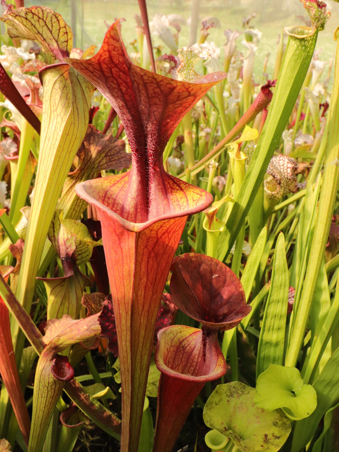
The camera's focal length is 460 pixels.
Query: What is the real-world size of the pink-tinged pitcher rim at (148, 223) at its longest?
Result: ~10 centimetres.
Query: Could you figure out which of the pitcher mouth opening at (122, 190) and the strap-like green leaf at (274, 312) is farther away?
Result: The strap-like green leaf.
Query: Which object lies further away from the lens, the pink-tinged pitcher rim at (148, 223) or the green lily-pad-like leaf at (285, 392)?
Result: The green lily-pad-like leaf.
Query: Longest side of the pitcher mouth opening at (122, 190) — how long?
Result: ~12 centimetres.
